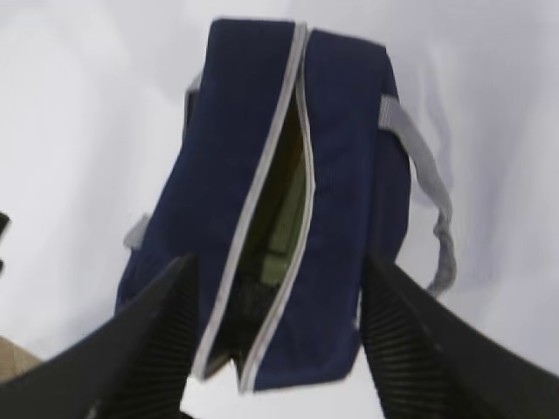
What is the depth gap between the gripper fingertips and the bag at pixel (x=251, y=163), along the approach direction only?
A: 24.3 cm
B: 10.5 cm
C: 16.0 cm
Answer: B
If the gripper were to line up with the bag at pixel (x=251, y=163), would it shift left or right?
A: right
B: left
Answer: B
